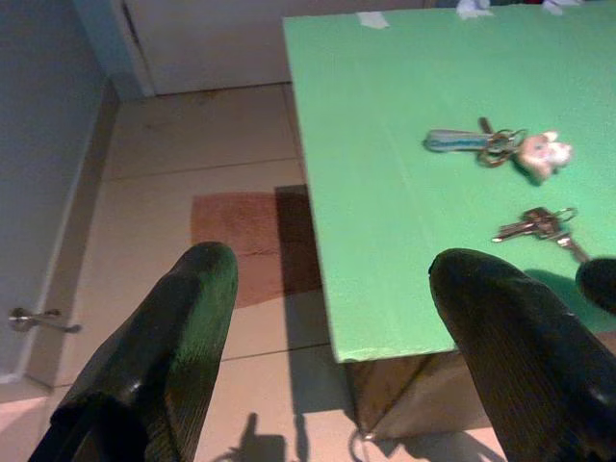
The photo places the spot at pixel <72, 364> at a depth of 79.1 cm.
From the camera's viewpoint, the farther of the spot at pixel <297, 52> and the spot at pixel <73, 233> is the spot at pixel <73, 233>.
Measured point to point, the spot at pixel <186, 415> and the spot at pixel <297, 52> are 50.3 cm apart.
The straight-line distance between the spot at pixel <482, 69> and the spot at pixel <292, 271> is 58.7 cm.
